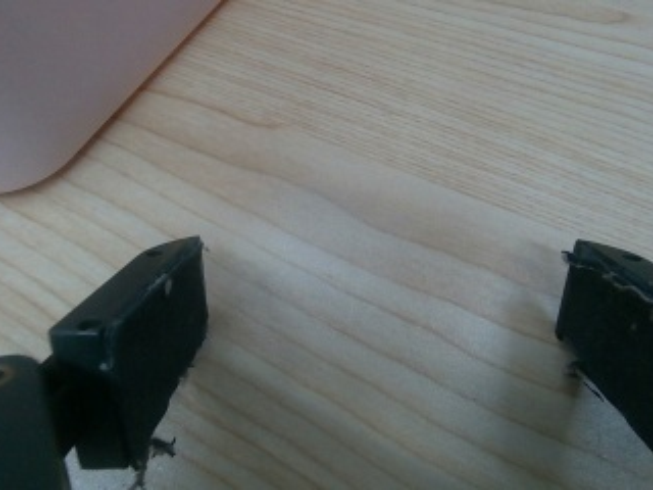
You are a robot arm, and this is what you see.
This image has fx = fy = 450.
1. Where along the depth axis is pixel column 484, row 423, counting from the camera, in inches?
Roughly 4.7 inches.
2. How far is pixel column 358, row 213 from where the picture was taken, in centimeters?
Roughly 14.6 centimeters.
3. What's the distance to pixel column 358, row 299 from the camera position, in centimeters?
Roughly 13.6 centimeters.
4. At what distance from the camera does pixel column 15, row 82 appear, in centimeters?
Roughly 14.3 centimeters.
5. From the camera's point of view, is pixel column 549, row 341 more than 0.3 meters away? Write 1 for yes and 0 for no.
0
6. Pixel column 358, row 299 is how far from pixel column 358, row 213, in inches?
Roughly 1.1 inches.
